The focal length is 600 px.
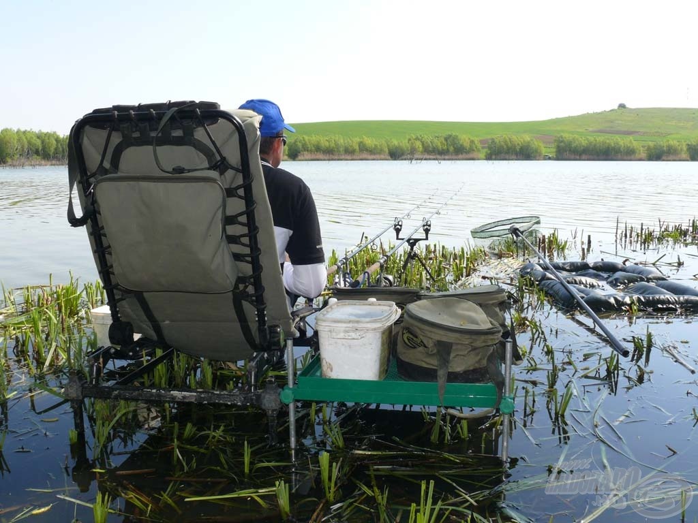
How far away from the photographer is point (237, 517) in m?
2.80

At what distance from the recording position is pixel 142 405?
4078 millimetres

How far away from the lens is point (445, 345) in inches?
120

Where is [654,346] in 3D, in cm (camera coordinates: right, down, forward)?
(282, 79, 557)

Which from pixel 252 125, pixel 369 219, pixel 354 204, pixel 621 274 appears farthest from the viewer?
pixel 354 204

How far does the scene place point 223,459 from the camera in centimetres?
330

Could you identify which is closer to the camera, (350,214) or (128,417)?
(128,417)

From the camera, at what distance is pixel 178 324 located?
341cm

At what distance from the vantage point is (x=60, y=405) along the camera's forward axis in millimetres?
4164

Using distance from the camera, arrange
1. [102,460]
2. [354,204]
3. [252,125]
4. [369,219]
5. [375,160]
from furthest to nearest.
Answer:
1. [375,160]
2. [354,204]
3. [369,219]
4. [102,460]
5. [252,125]

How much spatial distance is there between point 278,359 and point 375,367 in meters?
1.58

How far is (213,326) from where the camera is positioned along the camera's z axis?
3.36 metres

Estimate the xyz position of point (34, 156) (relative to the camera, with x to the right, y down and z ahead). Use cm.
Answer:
(-3171, -1062, 6088)

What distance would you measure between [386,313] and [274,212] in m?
0.86

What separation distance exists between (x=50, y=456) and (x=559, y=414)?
313cm

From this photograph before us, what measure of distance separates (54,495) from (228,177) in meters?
1.80

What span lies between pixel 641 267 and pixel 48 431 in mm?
7772

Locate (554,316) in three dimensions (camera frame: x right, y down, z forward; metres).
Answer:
(2.32, 0.62, 6.82)

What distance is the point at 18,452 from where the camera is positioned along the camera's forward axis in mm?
3451

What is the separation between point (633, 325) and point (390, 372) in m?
4.09

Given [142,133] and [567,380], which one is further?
[567,380]

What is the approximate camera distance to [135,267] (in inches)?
120

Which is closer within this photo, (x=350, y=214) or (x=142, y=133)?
(x=142, y=133)
